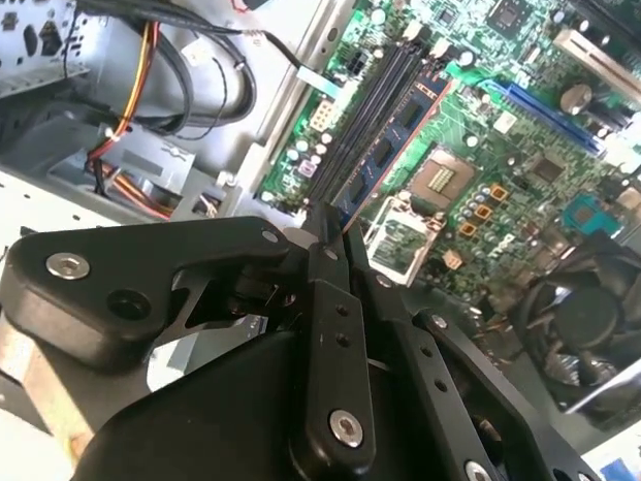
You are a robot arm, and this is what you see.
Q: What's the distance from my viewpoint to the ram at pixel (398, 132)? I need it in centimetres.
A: Maybe 14.1 centimetres.
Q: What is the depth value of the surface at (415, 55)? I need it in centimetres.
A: I'd estimate 26.3 centimetres.
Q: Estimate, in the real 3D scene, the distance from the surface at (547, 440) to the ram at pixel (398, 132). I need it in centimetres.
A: Approximately 9.9 centimetres.
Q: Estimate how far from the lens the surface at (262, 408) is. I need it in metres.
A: It's roughly 0.068 metres from the lens.
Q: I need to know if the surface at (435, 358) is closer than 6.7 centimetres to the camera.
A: no
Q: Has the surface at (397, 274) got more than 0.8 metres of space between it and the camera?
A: no
